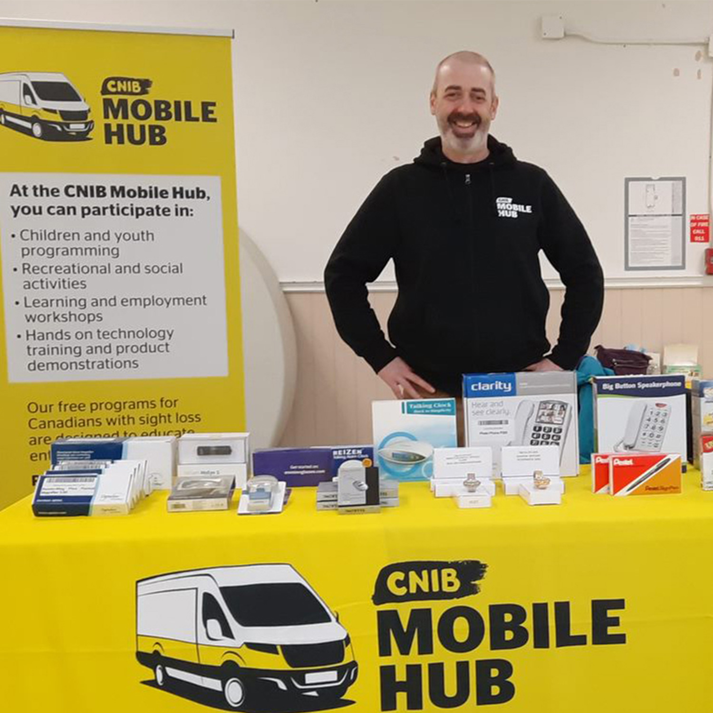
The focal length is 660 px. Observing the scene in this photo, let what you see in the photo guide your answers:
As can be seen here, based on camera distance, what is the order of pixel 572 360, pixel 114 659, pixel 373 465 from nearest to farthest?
pixel 114 659
pixel 373 465
pixel 572 360

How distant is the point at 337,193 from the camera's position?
10.3 feet

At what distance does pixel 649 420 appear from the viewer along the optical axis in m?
1.42

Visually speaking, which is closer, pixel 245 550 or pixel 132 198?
pixel 245 550

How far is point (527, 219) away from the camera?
1.95 meters

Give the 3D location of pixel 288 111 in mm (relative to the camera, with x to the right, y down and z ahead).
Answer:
(-318, -1144, 3072)

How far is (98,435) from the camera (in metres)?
2.11

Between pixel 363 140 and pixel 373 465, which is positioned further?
pixel 363 140

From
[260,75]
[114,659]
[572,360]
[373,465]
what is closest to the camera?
[114,659]

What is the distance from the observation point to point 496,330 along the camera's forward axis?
75.7 inches

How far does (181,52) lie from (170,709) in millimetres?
1817

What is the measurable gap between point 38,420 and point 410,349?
1186 millimetres

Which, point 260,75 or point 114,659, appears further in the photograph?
point 260,75

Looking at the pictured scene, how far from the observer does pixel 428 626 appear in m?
1.16

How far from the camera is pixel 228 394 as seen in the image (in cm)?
217

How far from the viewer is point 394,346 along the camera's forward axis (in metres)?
2.11

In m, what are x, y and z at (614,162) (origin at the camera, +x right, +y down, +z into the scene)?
(1.24, -0.93, 3.18)

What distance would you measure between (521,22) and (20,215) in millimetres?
2383

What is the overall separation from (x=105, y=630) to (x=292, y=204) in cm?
232

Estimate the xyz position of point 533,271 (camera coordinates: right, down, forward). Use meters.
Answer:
(0.52, -0.25, 1.96)

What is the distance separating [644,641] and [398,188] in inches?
53.7

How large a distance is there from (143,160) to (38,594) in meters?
1.38

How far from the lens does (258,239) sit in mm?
3127
